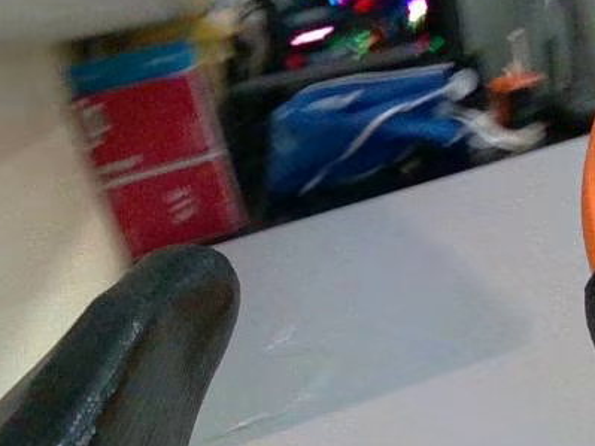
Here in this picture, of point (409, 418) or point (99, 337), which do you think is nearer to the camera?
point (99, 337)

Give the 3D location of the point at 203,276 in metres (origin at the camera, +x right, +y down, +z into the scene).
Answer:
(-0.013, 0.008, 0.090)

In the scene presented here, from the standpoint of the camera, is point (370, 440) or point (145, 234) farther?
point (145, 234)

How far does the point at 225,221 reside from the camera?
803 millimetres

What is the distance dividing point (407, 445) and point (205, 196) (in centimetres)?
51.7

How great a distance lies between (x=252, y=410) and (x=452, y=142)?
0.567m

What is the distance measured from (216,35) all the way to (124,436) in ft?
2.930

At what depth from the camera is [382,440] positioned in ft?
1.124

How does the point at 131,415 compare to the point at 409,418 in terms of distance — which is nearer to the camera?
the point at 131,415

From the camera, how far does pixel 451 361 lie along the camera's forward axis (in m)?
0.393

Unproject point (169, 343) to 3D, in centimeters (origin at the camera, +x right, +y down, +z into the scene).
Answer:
(-1.6, 1.5, 7.8)

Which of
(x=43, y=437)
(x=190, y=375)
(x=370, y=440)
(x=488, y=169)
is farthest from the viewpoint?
(x=488, y=169)

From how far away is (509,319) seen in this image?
0.422 metres

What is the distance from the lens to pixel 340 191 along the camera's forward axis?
0.879 metres

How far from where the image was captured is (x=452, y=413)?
0.345 metres

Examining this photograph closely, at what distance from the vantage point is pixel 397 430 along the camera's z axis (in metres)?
0.347

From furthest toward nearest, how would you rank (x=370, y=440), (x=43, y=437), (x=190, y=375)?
(x=370, y=440) > (x=190, y=375) > (x=43, y=437)

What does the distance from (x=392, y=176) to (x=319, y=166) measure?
108mm

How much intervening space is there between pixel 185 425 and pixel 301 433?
30.0 centimetres

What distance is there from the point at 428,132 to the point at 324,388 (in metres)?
0.522

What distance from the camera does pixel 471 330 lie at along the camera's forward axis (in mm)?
423

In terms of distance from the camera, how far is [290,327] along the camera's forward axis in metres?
0.498

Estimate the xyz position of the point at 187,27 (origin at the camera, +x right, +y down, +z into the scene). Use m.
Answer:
(-0.154, -0.276, 0.880)
